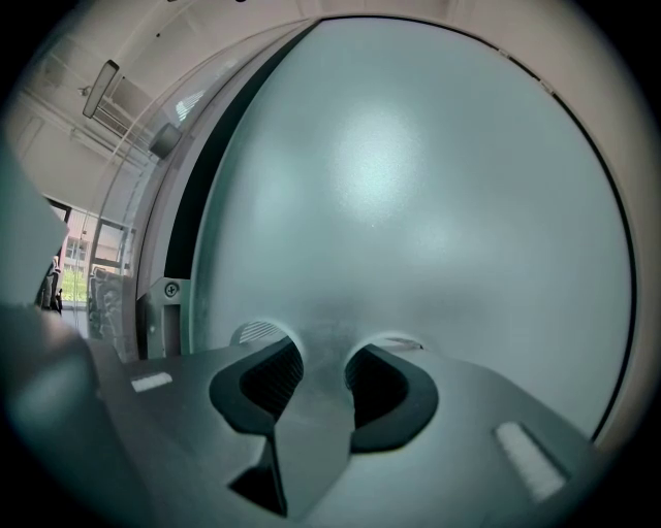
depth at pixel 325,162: 11.4 centimetres
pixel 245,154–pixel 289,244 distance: 10.3 centimetres
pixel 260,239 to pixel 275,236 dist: 1.3 centimetres
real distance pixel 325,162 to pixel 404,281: 11.1 centimetres
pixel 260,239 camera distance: 11.6 centimetres
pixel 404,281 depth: 10.5 centimetres
